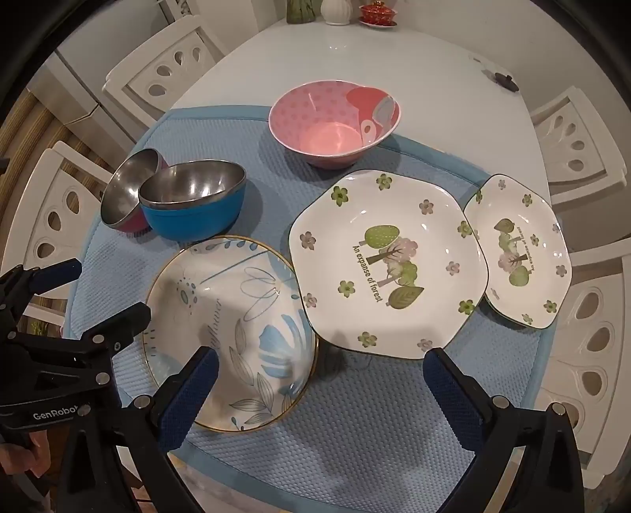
**Question:** Roughly how far is the point at [340, 203] from the large hexagonal forest plate at [387, 260] in the actual scene? Roughly is fine.
**Answer:** About 8 cm

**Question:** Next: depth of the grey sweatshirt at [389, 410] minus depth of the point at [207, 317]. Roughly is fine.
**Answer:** Not visible

**Question:** Taking depth into account, what's the distance between the pink bowl at [334, 121] and the point at [456, 302]? Roughly is fine.
**Answer:** About 27 cm

**Question:** Point to a small matching plate.
**Answer:** [521, 252]

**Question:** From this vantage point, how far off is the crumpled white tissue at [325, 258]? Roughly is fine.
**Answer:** Crumpled white tissue not visible

**Question:** If I'm looking through this camera, how far away is the point at [490, 183]? Roughly is fine.
**Answer:** About 22 cm

